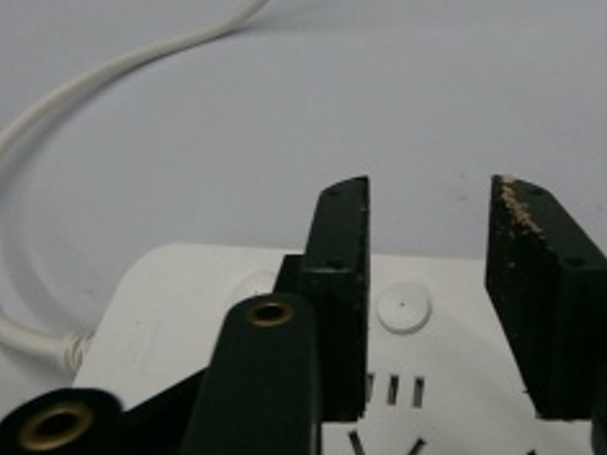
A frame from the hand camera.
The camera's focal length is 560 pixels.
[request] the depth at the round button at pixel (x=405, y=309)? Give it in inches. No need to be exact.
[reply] 6
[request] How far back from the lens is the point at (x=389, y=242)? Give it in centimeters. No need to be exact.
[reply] 20
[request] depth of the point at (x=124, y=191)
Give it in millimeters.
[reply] 250
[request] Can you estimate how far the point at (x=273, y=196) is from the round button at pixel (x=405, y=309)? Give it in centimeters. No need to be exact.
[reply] 9
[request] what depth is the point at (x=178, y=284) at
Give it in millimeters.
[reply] 175
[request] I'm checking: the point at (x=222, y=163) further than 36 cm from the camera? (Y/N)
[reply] N.
